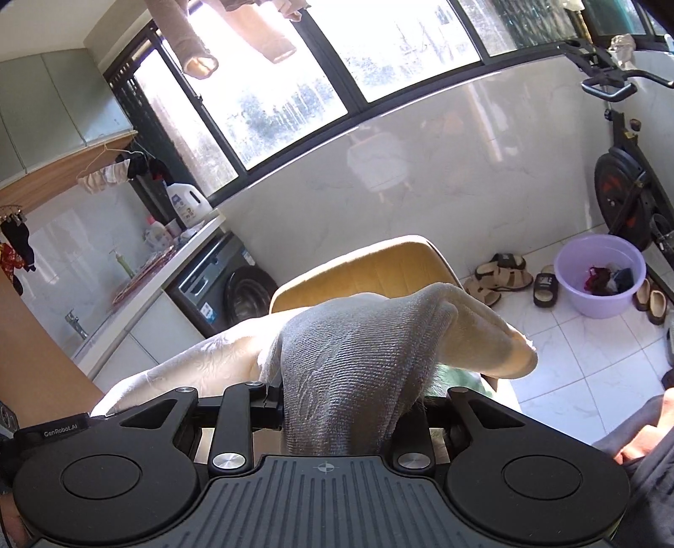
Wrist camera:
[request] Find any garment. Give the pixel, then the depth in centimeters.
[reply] (x=358, y=350), 8.4cm
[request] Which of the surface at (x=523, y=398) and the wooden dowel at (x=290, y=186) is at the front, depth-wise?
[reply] I'd need a view that shows the wooden dowel, and this one doesn't.
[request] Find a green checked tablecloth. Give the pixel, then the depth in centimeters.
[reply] I can't find the green checked tablecloth in this picture.
